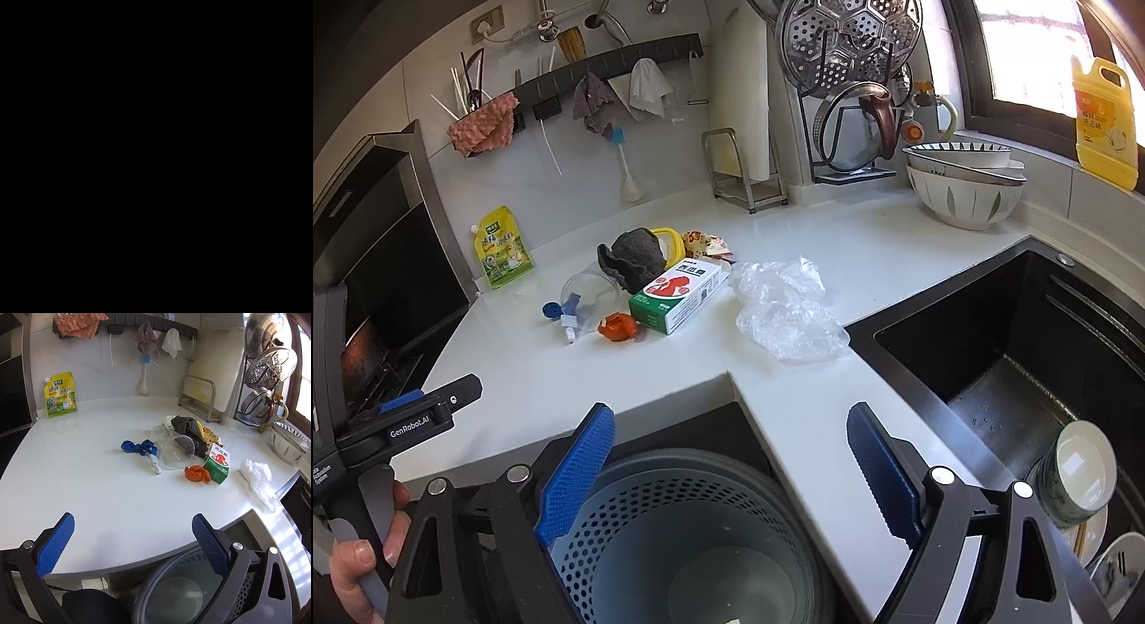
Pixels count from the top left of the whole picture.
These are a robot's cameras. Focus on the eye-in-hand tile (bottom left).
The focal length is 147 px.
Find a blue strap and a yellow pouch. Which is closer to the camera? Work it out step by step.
Blue strap: at (137, 448), depth ≈ 30.5 cm
Yellow pouch: at (60, 395), depth ≈ 47.2 cm
Depths: 30.5 < 47.2
Closer: blue strap
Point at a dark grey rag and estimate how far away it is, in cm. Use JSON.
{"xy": [188, 430], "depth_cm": 26.6}
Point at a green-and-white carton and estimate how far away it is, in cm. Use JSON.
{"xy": [216, 465], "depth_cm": 24.5}
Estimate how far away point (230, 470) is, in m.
0.28
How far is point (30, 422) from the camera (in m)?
0.44
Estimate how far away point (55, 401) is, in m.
0.47
